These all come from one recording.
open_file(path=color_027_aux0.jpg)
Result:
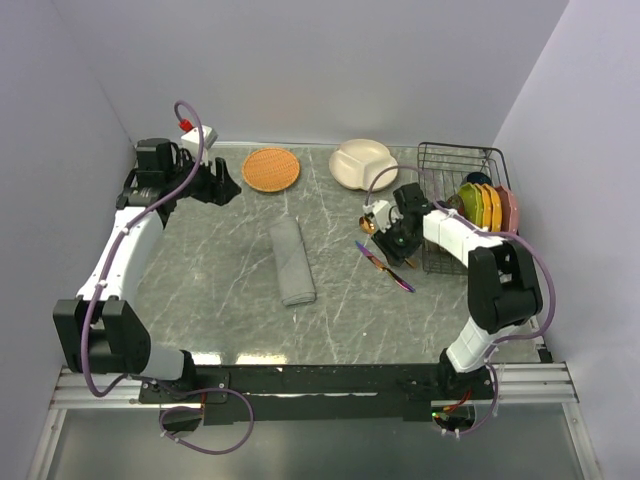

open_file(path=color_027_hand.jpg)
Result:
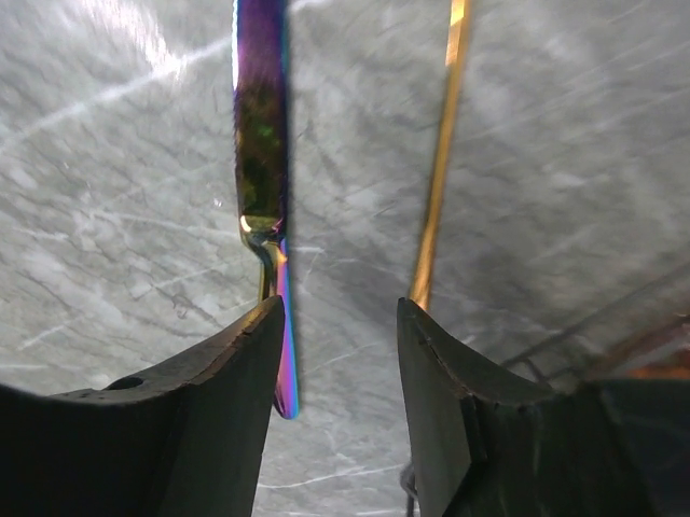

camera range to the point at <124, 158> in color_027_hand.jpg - 0.158 meters.
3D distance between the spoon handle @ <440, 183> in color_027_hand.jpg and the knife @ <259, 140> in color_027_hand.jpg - 0.070 meters.
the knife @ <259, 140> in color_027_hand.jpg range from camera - 0.153 meters.
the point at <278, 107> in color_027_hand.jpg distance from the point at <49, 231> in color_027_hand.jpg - 0.111 meters.
